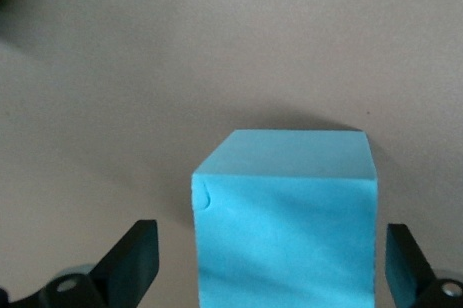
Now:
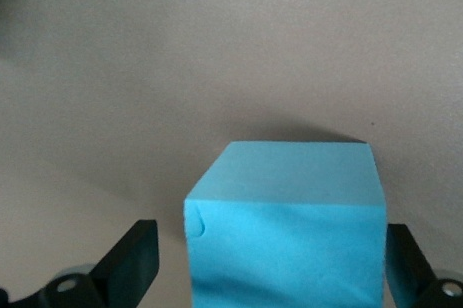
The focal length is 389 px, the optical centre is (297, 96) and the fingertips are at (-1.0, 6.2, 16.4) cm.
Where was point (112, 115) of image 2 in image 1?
[123, 105]
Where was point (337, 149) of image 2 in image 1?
[335, 135]
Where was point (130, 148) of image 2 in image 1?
[139, 137]
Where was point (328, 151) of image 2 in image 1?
[326, 137]
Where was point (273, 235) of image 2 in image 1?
[273, 208]
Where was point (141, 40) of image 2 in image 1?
[152, 34]
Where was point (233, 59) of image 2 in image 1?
[237, 52]
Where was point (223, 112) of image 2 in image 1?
[228, 102]
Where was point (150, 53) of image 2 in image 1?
[160, 46]
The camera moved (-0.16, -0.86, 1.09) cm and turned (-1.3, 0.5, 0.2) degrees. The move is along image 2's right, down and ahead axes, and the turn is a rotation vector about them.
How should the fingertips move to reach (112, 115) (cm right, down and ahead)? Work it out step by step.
Match in image 1: (123, 105)
Lens distortion: small
With the camera's turn undone = (123, 105) rotated by (1.3, -0.5, -0.2) degrees = (119, 97)
Parallax in y = 97 - 115 = -18 px
Pixels from centre = 97 - 96 = 1 px
Depth = (focal length * move down - pixels from centre * move ahead) / parallax = (389 * (-0.86) - 1 * 1.09) / (-18) = (-334.54 - 1.09) / (-18) = -335.63 / (-18) = 18.6 cm
Right of the camera = (x - centre x) * depth / focal length = (112 - 297) * 18.6 / 389 = -8.8 cm
Down from the camera = (y - centre y) * depth / focal length = (115 - 96) * 18.6 / 389 = 0.9 cm
From the fingertips = (right, down, depth) - fingertips = (-8.8, 0.9, 18.6) - (-1.0, 6.2, 16.4) = (-7.8, -5.3, 2.2) cm
Between the fingers? no
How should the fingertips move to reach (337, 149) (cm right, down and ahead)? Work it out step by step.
Match in image 1: (335, 135)
Lens distortion: small
With the camera's turn undone = (335, 135) rotated by (1.3, -0.5, -0.2) degrees = (332, 126)
Parallax in y = 126 - 149 = -23 px
Pixels from centre = 126 - 96 = 30 px
Depth = (focal length * move down - pixels from centre * move ahead) / parallax = (389 * (-0.86) - 30 * 1.09) / (-23) = (-334.54 - 32.7) / (-23) = -367.24 / (-23) = 16.0 cm
Right of the camera = (x - centre x) * depth / focal length = (337 - 297) * 16.0 / 389 = 1.6 cm
Down from the camera = (y - centre y) * depth / focal length = (149 - 96) * 16.0 / 389 = 2.2 cm
From the fingertips = (right, down, depth) - fingertips = (1.6, 2.2, 16.0) - (-1.0, 6.2, 16.4) = (2.6, -4.0, -0.4) cm
Between the fingers? no
